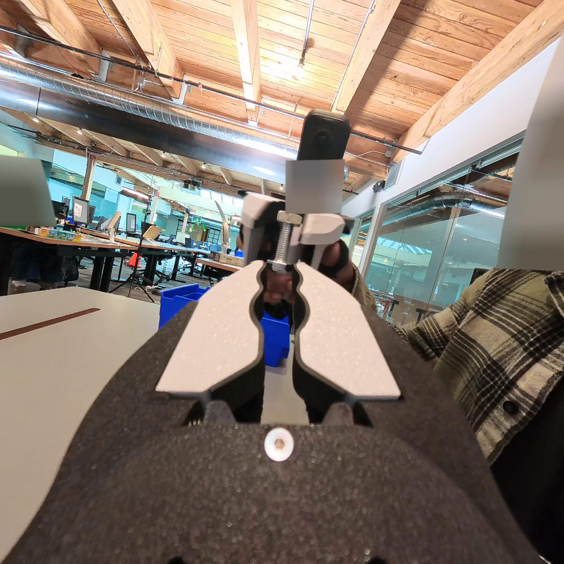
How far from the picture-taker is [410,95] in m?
2.95

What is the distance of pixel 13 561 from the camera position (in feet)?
0.12

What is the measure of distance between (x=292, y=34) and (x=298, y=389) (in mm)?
3721

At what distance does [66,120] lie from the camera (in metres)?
4.10

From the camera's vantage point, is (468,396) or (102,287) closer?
(468,396)

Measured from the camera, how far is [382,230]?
4451 millimetres

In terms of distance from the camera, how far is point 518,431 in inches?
8.32

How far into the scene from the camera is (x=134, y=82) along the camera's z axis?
11.835ft

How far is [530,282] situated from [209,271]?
197.9 centimetres

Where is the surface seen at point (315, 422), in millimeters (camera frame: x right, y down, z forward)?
(46, 197, 331)

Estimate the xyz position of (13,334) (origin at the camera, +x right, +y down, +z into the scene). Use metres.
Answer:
(-0.439, 0.086, 0.387)

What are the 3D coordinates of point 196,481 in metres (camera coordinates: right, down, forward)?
(-0.016, 0.037, 0.044)

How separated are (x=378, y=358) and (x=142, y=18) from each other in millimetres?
4153

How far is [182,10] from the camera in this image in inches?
103.87

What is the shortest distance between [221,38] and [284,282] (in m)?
4.02

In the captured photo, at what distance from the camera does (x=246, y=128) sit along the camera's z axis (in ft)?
11.89

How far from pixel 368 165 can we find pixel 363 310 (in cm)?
466.9

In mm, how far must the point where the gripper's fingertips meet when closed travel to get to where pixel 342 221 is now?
54

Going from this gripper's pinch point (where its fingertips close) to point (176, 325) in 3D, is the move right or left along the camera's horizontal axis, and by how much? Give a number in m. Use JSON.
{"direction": "left", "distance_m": 0.036}

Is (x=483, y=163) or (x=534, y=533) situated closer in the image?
(x=534, y=533)

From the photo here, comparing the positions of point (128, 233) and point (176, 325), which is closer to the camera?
point (176, 325)

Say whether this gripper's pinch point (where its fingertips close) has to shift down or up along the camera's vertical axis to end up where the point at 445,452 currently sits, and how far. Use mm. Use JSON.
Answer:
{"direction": "down", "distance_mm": 48}

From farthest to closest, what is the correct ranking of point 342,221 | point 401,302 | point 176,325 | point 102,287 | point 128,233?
point 128,233 → point 401,302 → point 102,287 → point 342,221 → point 176,325

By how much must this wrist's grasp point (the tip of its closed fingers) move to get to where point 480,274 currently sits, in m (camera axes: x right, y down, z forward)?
(1.070, -0.032, 1.133)

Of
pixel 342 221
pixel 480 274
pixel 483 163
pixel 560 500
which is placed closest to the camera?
pixel 342 221

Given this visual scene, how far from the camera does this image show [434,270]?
11.232 feet

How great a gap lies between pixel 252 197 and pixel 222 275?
1857mm
